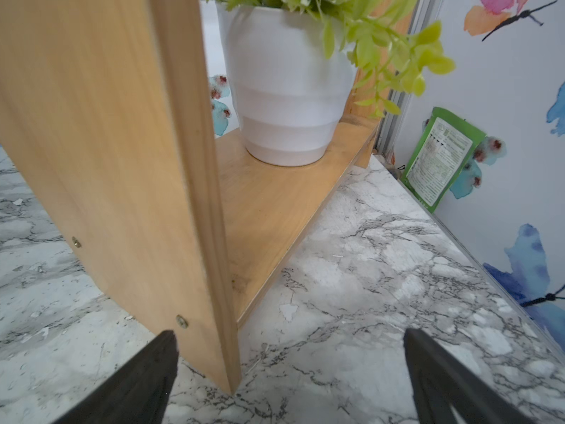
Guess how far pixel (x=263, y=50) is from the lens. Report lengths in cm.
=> 16.4cm
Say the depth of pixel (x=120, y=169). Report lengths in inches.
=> 2.9in
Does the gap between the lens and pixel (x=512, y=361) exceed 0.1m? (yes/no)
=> yes
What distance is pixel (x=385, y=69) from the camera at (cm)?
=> 14.1cm
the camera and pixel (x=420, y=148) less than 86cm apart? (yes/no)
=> yes
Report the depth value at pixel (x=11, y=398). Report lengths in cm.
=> 15.3cm
